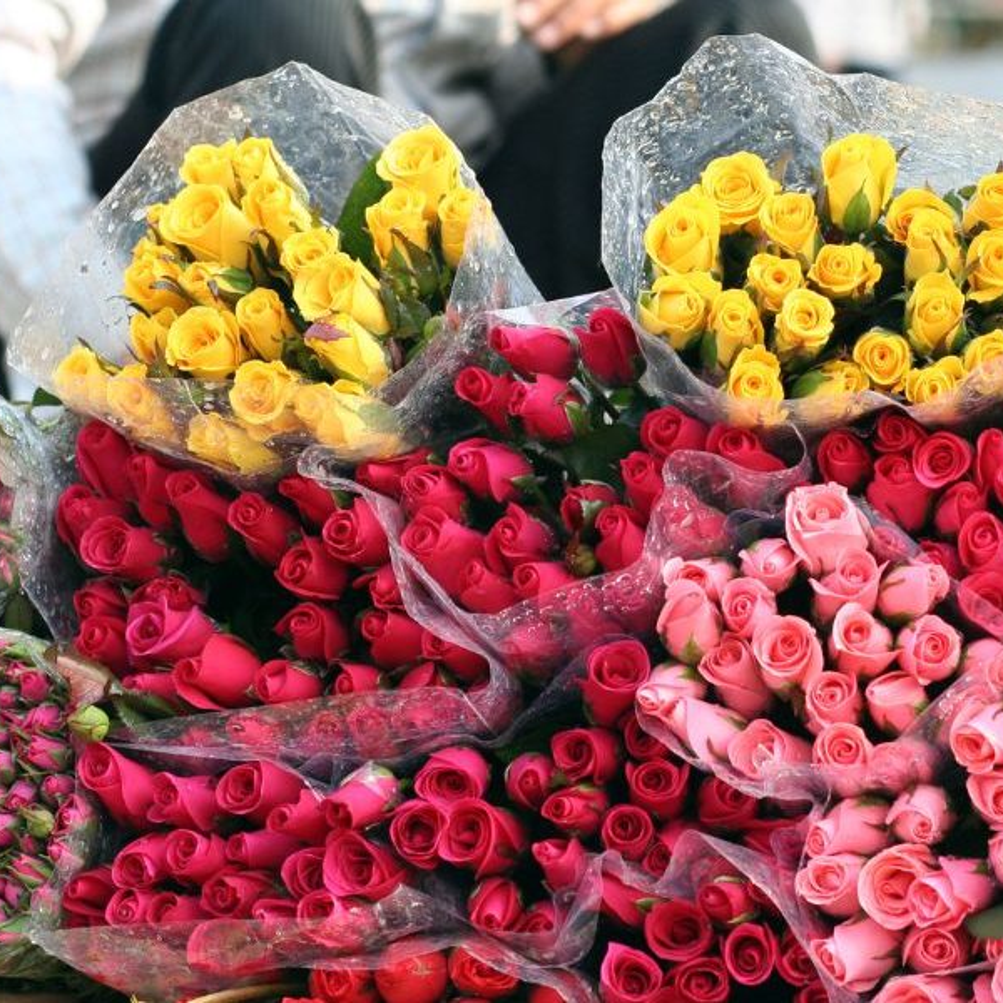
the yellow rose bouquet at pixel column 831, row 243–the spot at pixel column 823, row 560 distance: 0.7 feet.
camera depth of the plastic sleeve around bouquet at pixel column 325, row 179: 6.1 feet.
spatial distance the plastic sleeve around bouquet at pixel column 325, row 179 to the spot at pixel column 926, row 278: 1.3 feet.
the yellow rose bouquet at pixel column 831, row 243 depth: 5.6 feet.
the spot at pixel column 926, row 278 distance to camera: 5.5 feet.
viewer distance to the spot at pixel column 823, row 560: 5.3 feet.
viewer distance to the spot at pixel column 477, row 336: 5.7 feet.
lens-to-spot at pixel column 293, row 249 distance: 5.6 feet.
